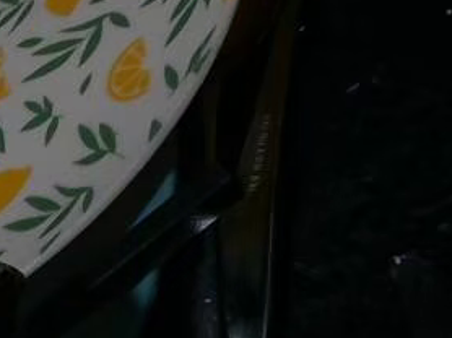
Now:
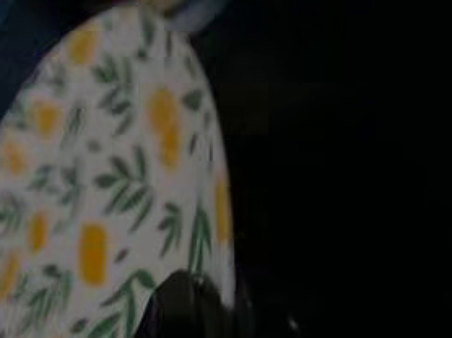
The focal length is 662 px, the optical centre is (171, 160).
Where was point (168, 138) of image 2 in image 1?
moved
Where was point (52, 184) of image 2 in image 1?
moved
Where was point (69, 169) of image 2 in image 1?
moved
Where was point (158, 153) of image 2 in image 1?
moved
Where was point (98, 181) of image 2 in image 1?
moved
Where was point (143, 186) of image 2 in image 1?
moved
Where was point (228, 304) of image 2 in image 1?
on the gripper
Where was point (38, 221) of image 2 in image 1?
moved
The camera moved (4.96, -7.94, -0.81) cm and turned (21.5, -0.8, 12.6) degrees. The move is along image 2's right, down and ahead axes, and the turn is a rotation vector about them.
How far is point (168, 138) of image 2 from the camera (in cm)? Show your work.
Match in image 1: it moved, so can't triangulate
Estimated depth ≈ 14.6 cm
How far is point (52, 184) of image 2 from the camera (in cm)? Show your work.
Match in image 1: it moved, so can't triangulate
Estimated depth ≈ 20.1 cm
